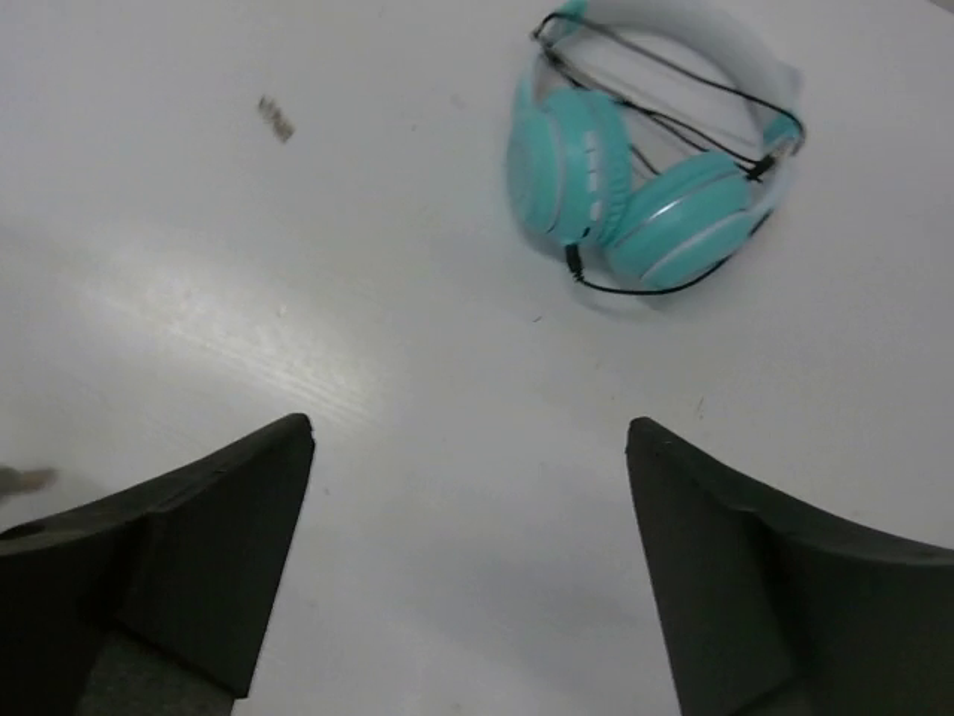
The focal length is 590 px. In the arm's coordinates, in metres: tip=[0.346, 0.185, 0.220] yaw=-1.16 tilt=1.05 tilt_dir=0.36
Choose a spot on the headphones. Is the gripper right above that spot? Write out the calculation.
Headphones: pixel (664, 234)
Where the gripper would land: (448, 446)
Gap right in the image ≈ 0.109 m
Gap up in the image ≈ 0.110 m
Image right, in the arm's axes = (cos(yaw), sin(yaw)) = (cos(-1.16), sin(-1.16)) = (0.399, -0.917)
Image up, in the arm's axes = (-sin(yaw), cos(yaw)) = (0.917, 0.399)
Move = gap right × image right + gap up × image up = 0.109 × (0.399, -0.917) + 0.110 × (0.917, 0.399) = (0.144, -0.056) m
Target = tip + move = (0.346, 0.185) + (0.144, -0.056) = (0.490, 0.129) m
Length of the move = √(0.144² + (-0.056)²) = 0.155 m
Lined up (within 0.02 m)? 0.155 ≥ 0.02, so no
